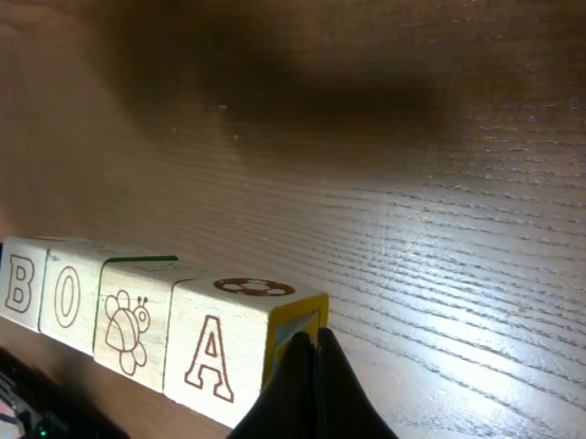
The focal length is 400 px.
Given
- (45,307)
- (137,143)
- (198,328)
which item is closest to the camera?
(198,328)

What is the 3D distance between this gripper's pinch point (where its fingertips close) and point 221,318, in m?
0.022

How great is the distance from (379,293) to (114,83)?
0.217 metres

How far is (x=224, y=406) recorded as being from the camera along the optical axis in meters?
0.094

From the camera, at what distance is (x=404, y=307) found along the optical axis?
0.184 meters

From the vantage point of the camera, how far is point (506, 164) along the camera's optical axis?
0.144 m

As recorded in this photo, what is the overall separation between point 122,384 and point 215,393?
1.089 ft

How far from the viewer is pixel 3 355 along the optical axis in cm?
55.1

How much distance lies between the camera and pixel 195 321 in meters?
0.099

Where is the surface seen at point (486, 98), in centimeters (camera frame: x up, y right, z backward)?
(4.4, 7.1, -14.2)

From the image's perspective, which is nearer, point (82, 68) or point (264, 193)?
point (264, 193)

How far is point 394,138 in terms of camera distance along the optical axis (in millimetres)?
166

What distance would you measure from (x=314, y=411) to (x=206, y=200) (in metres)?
0.192

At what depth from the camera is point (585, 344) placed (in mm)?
144

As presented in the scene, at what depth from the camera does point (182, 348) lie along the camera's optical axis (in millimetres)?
101

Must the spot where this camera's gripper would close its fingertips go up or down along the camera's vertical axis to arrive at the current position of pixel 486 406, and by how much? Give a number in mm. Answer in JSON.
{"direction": "down", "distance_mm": 49}

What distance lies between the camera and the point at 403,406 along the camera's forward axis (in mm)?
198

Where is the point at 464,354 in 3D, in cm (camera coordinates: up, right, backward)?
(-6.0, 7.6, -17.3)

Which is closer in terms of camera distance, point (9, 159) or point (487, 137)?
point (487, 137)

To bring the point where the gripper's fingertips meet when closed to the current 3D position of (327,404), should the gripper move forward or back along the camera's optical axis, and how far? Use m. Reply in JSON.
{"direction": "back", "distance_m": 0.032}

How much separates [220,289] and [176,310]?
0.012 m

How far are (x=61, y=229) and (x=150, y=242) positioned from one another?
0.130 meters

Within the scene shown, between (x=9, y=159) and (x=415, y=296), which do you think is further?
(x=9, y=159)

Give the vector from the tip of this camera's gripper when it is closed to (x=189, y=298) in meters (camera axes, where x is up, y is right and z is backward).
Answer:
(0.015, -0.028, -0.006)

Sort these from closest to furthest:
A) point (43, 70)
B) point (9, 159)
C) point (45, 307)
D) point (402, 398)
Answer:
1. point (45, 307)
2. point (402, 398)
3. point (43, 70)
4. point (9, 159)

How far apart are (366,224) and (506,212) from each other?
0.059m

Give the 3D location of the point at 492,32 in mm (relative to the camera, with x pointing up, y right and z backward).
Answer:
(66, 70, -136)
